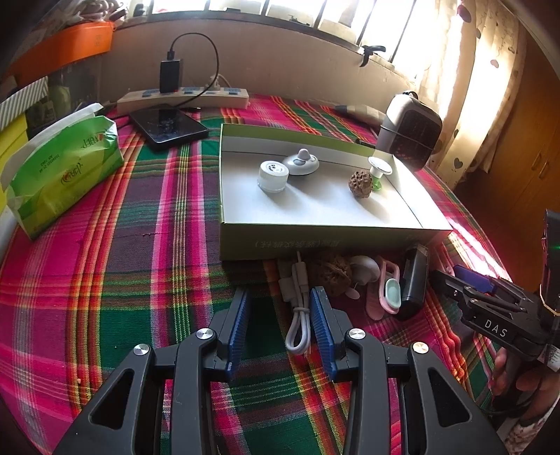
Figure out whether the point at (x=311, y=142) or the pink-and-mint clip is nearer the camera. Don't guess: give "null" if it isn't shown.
It looks like the pink-and-mint clip is nearer.
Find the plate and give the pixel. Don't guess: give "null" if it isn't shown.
null
